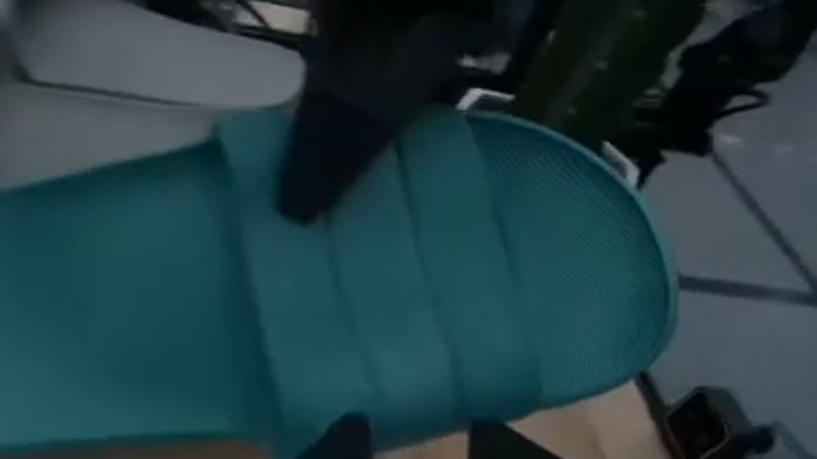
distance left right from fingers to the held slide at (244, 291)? Left: 4 centimetres
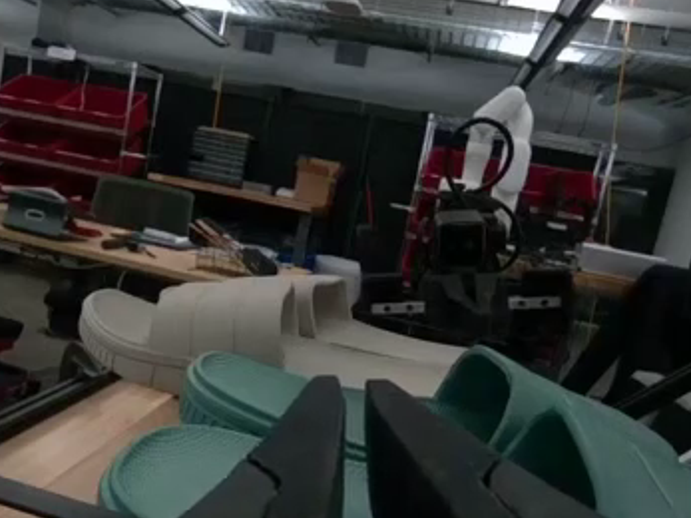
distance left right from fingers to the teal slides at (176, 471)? Left: 5 centimetres
